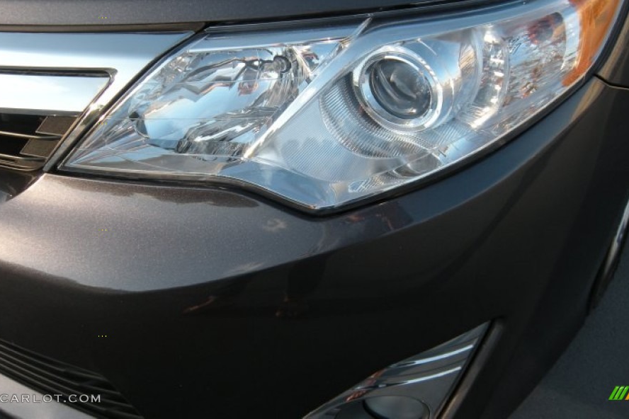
- Is the amber turn signal lens seen at (596, 18) less than 0.5m away from where the picture was taken? (Y/N)
- N
- From where this photo was taken, how far away is the surface at (370, 49)?
- 1.19m
- distance from camera to the clear headlight housing seen at (355, 92)?
- 1.20m
- What's the distance to the surface at (499, 340) from the camera position?
- 1.27m
- If I'm looking through this camera, how far away is the surface at (271, 65)?
- 1.21m
- The surface at (242, 122) — depth?
- 1.22m
